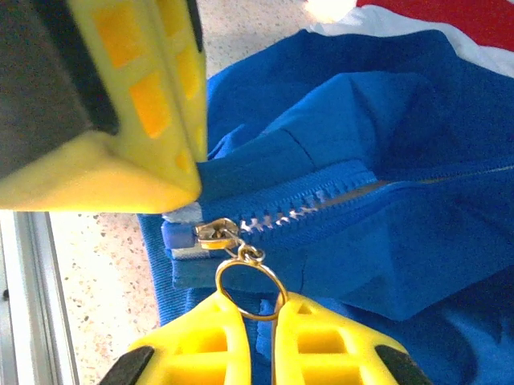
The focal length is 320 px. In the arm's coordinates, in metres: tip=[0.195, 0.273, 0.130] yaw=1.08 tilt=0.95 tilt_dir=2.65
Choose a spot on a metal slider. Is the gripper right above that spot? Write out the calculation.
Metal slider: at (215, 234)
Going straight down, the gripper lands at: (261, 338)
Offset right in the picture ≈ -0.012 m
Offset up in the picture ≈ 0.016 m
Picture right, in the arm's axes = (cos(yaw), sin(yaw)) = (cos(1.08), sin(1.08)) = (0.471, 0.882)
Picture up, in the arm's axes = (-sin(yaw), cos(yaw)) = (-0.882, 0.471)
Move = offset right · picture right + offset up · picture up = -0.012 · (0.471, 0.882) + 0.016 · (-0.882, 0.471) = (-0.020, -0.003) m
Goal = tip + move = (0.195, 0.273) + (-0.020, -0.003) = (0.175, 0.270) m
Length of the move = √((-0.020)² + (-0.003)²) = 0.02022 m
Lined up (within 0.02 m)? 0.02022 ≥ 0.02, so no
